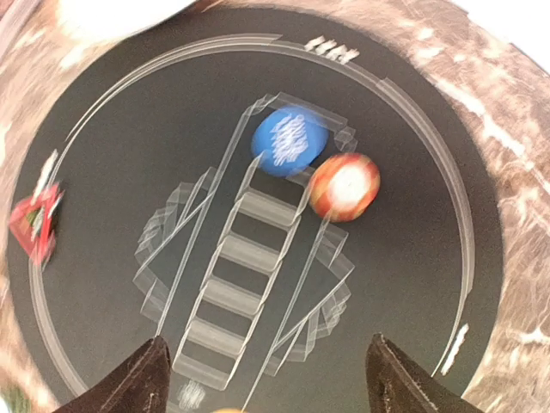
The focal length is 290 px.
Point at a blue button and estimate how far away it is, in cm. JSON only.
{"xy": [290, 142], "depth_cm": 21.9}
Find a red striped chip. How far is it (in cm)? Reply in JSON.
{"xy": [344, 186], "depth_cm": 20.6}
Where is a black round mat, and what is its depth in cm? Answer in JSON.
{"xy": [104, 155], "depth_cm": 22.1}
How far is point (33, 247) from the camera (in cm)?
20.5
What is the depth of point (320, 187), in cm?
20.9
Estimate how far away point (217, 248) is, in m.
0.214
